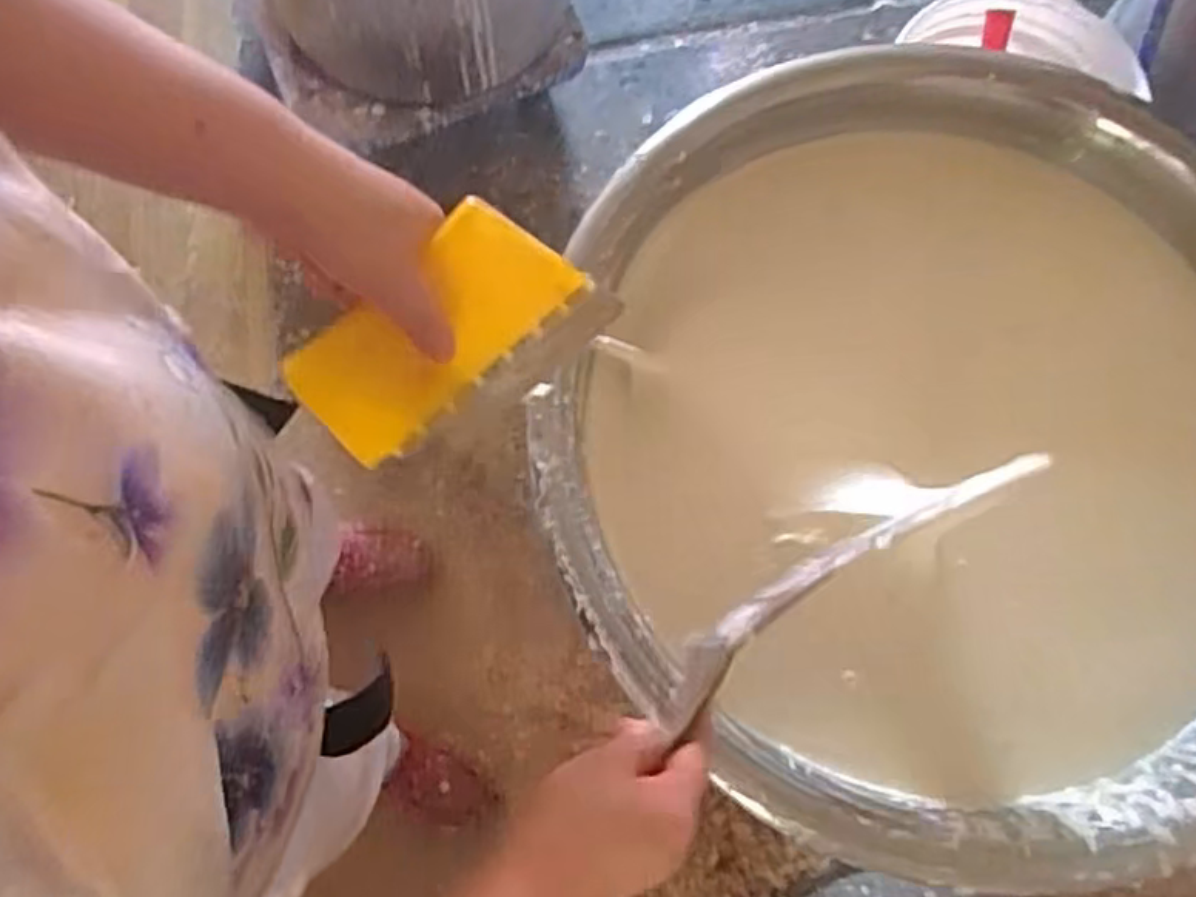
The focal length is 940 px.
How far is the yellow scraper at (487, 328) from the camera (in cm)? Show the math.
Edges: (326, 431), (539, 240)
True span ≈ 14.9 cm
Apparent span = √((539 − 326)² + (431 − 240)²) = 286 px
Distance = focal length × true span ÷ apparent span = 940 × 14.9 ÷ 286 = 49.0 cm
